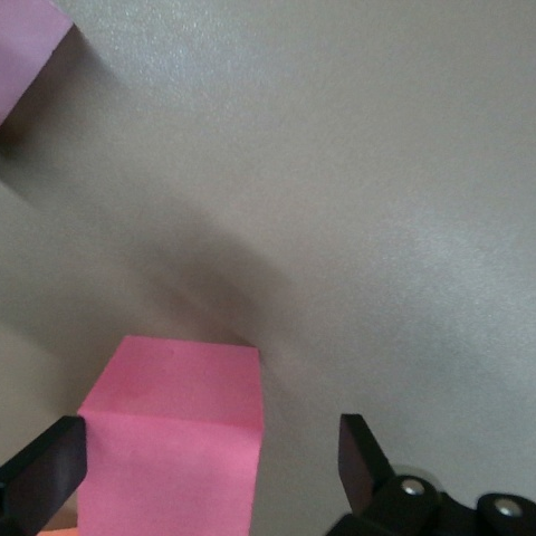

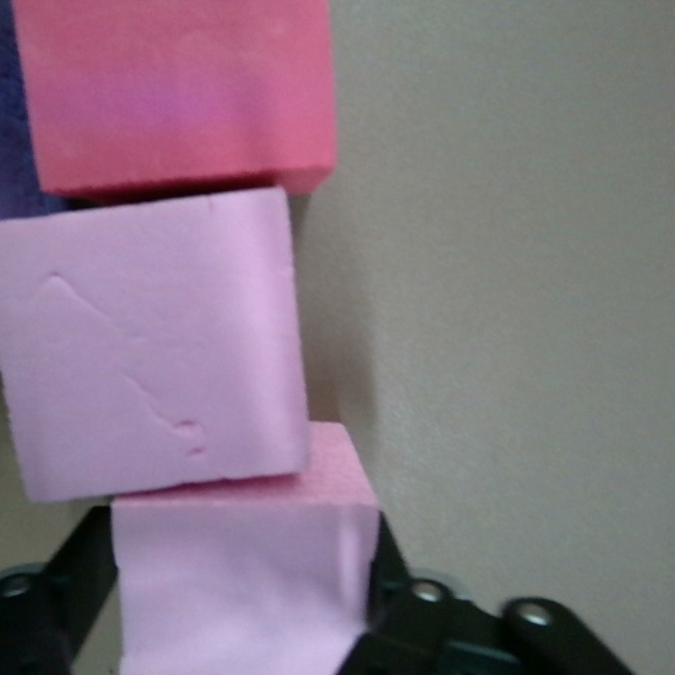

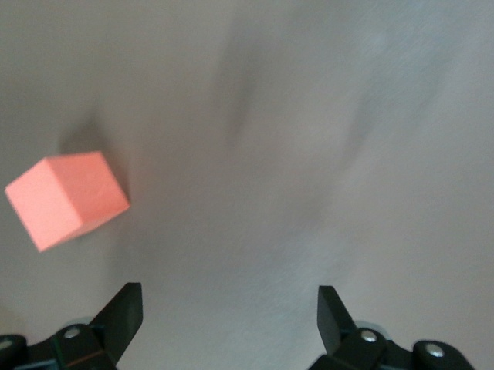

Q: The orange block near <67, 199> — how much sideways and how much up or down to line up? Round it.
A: left by 14cm, then up by 5cm
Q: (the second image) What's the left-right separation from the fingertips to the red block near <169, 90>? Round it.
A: left by 1cm
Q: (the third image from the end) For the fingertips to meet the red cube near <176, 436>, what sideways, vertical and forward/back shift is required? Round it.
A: left by 1cm, then up by 1cm, then back by 3cm
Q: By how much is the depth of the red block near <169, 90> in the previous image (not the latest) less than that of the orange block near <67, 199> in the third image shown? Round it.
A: 14cm
